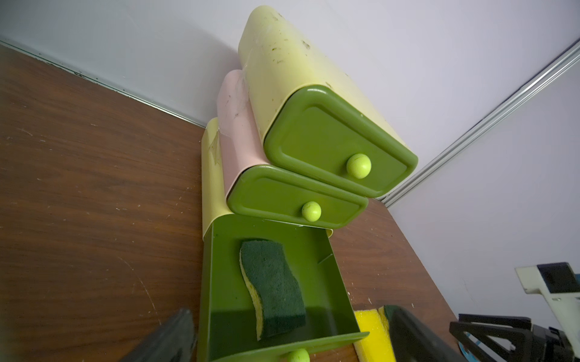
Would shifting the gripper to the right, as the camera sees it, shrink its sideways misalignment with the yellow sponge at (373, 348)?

Yes.

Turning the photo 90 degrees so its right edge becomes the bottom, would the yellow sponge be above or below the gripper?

Below.

